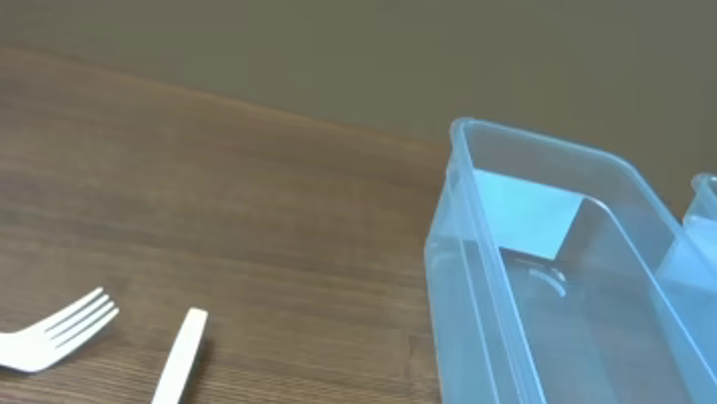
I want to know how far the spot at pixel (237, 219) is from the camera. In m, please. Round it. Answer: 0.44
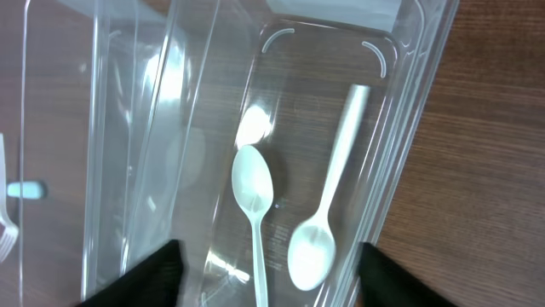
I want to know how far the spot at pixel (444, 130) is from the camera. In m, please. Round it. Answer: 0.20
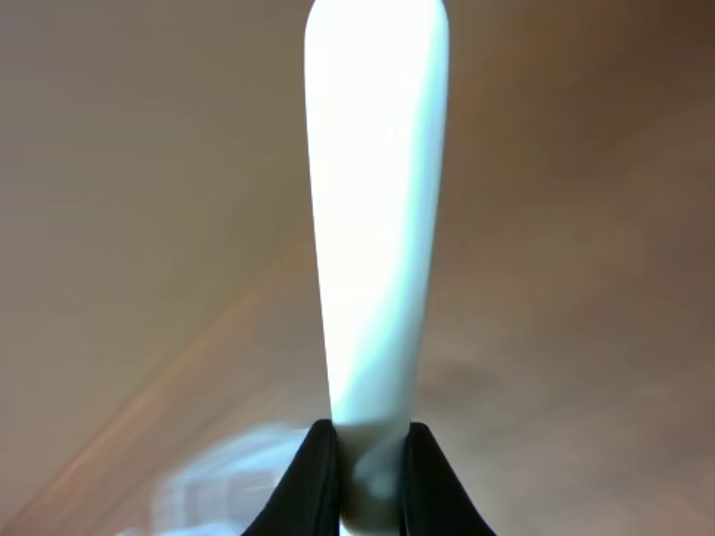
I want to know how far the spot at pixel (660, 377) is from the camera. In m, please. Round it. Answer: 0.24
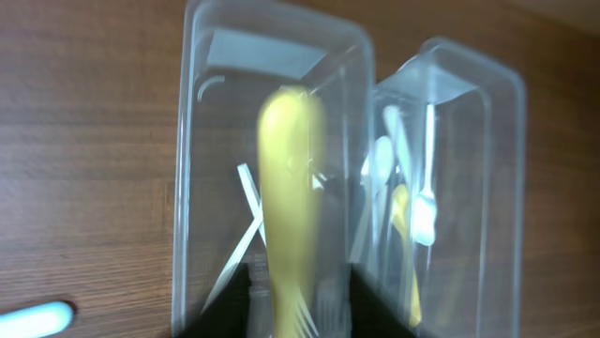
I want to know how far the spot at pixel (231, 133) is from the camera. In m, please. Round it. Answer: 0.28
